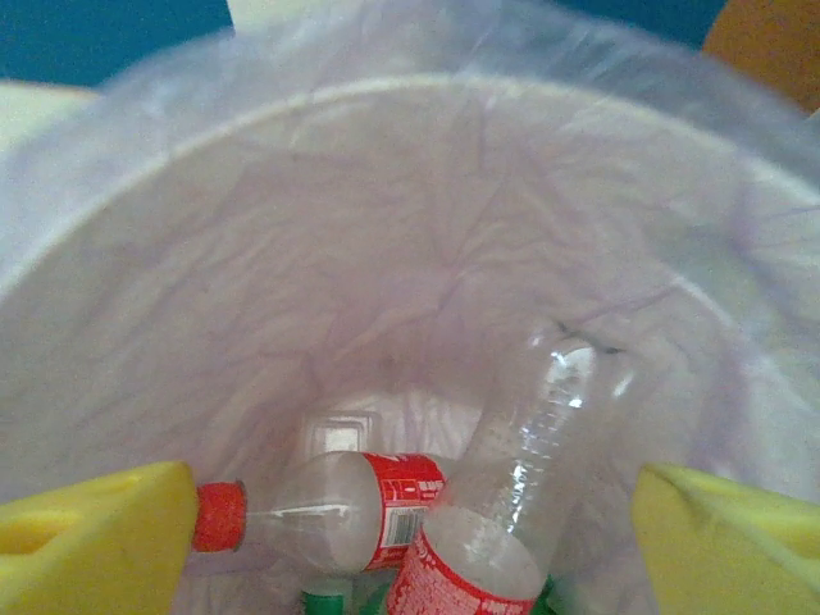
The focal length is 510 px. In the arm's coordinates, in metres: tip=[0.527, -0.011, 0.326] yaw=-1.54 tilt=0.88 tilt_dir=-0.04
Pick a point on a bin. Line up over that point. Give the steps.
Bin: pixel (303, 218)
Where the gripper would land: (380, 511)
Offset right in the image: about -0.035 m
Offset up in the image: about 0.093 m
Image right, in the arm's axes = (cos(yaw), sin(yaw)) = (cos(-1.54), sin(-1.54)) = (0.031, -1.000)
Image up, in the arm's axes = (-sin(yaw), cos(yaw)) = (1.000, 0.031)
Move = offset right * image right + offset up * image up = -0.035 * (0.031, -1.000) + 0.093 * (1.000, 0.031) = (0.092, 0.038) m
New position = tip + move = (0.527, -0.011) + (0.092, 0.038) = (0.619, 0.027) m
Distance to move = sqrt(0.092^2 + 0.038^2) = 0.100 m
Lined up before the move (within 0.02 m)? 0.100 >= 0.02, so no
